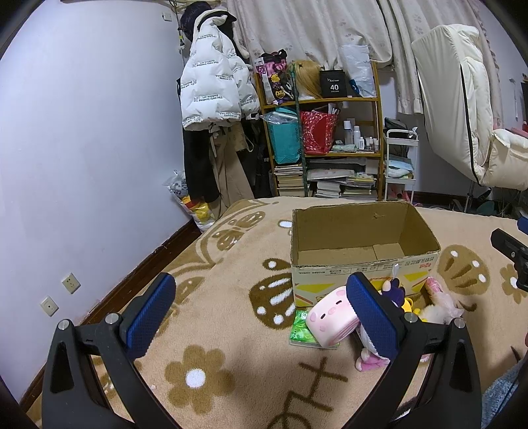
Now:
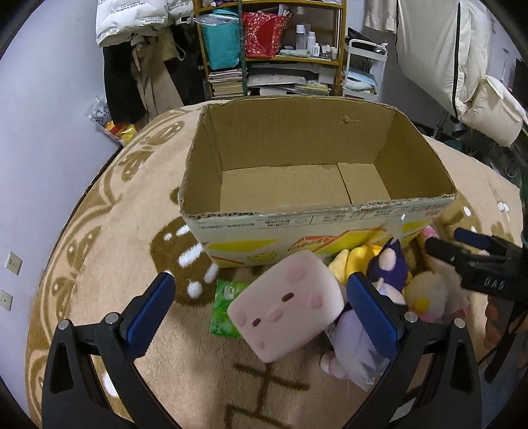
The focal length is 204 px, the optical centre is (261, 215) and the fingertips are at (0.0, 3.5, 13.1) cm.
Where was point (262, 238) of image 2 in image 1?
[326, 282]
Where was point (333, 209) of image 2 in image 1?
[360, 264]
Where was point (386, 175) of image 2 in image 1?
[405, 248]
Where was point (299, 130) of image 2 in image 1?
[347, 226]
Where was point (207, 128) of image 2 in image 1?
[294, 224]
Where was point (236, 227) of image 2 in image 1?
[316, 273]
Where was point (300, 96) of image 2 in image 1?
[349, 195]
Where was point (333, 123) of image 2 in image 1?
[367, 219]
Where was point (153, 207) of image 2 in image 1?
[249, 269]
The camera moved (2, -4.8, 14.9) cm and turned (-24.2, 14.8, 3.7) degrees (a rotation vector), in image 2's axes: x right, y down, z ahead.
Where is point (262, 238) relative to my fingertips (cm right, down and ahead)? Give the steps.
In image 1: (326, 282)
Lens distortion: too large to triangulate
Depth by eye ~ 14.9 cm
Right of the camera = (x - centre x) * depth / focal length = (262 - 261) * 14.9 / 204 = 0.1 cm
Down from the camera = (y - centre y) * depth / focal length = (238 - 215) * 14.9 / 204 = 1.7 cm
From the fingertips = (right, down, depth) - fingertips = (0.1, 1.7, 14.9) - (0.0, 3.5, 13.1) = (0.1, -1.8, 1.8) cm
Between the fingers? no
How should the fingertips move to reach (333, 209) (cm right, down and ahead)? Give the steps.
In image 1: (360, 264)
Lens distortion: too large to triangulate
Depth by eye ~ 11.9 cm
Right of the camera ~ 4.4 cm
Down from the camera ~ -0.4 cm
From the fingertips = (right, down, depth) - fingertips = (4.4, -0.4, 11.9) - (0.0, 3.5, 13.1) = (4.4, -3.9, -1.2) cm
Between the fingers? no
